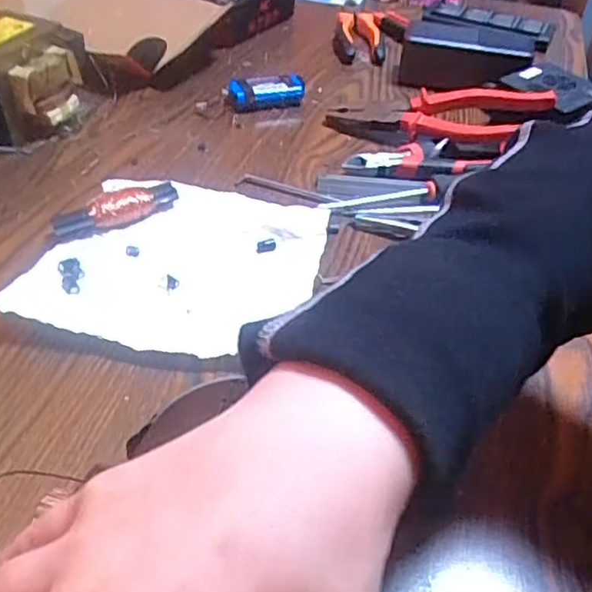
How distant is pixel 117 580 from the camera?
0.145 metres

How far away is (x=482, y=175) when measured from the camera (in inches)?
8.88

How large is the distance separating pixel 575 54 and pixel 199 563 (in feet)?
2.482

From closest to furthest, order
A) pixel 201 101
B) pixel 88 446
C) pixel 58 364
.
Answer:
pixel 88 446 → pixel 58 364 → pixel 201 101

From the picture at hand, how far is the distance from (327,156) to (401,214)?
0.339ft

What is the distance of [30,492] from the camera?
0.993ft

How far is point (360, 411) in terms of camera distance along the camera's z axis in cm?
14.9

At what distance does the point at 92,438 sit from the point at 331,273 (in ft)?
0.627

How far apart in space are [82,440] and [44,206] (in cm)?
21.4

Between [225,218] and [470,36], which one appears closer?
[225,218]

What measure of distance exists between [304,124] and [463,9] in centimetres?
31.6

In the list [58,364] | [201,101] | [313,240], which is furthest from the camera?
[201,101]

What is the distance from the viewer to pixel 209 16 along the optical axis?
2.044ft

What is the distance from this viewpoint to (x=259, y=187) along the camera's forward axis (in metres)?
0.502

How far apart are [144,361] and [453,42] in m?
0.442

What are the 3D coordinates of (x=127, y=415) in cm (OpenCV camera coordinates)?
(-9.3, 6.6, 34.0)

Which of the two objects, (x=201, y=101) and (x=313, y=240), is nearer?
(x=313, y=240)

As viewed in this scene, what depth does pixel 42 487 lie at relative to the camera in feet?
0.999

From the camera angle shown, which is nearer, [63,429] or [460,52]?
[63,429]

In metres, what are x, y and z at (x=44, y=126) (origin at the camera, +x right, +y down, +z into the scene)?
(-0.217, -0.146, 0.531)

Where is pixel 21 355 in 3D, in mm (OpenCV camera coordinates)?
(-164, 36, 369)

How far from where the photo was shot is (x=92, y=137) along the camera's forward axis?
21.39 inches

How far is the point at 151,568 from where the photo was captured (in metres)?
0.143
